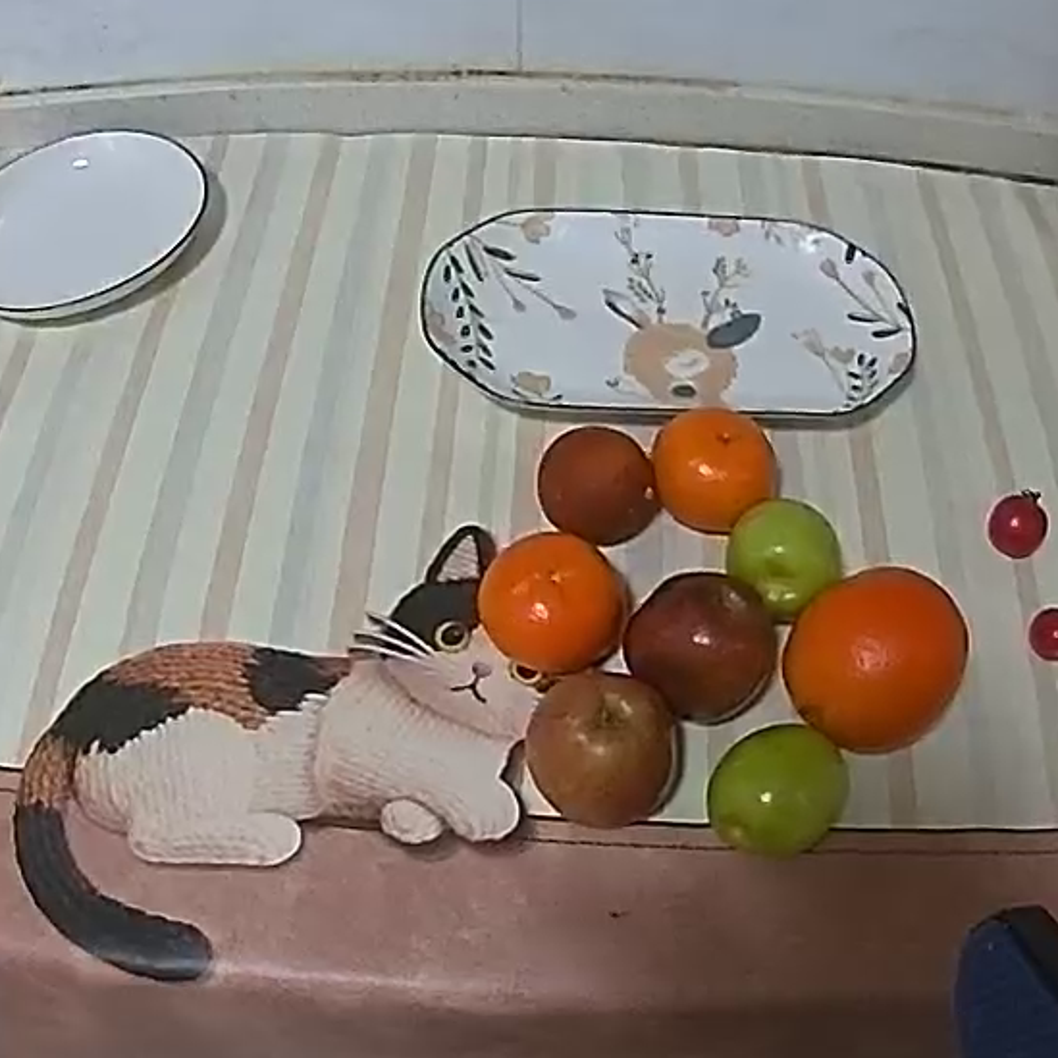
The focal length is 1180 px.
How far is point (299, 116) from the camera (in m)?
0.759
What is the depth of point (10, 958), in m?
0.474
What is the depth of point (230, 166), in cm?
75.5
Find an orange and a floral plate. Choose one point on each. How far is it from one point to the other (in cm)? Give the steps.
Orange: at (879, 654), depth ≈ 47.3 cm
Floral plate: at (579, 305), depth ≈ 66.2 cm
Gap across the image ≈ 21.5 cm
Depth gap = 66.2 − 47.3 = 18.9 cm
Distance = √(gap across the image² + depth gap²) = √(21.5² + 18.9²) = 28.6 cm
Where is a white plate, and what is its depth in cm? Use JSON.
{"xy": [66, 228], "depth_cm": 71.5}
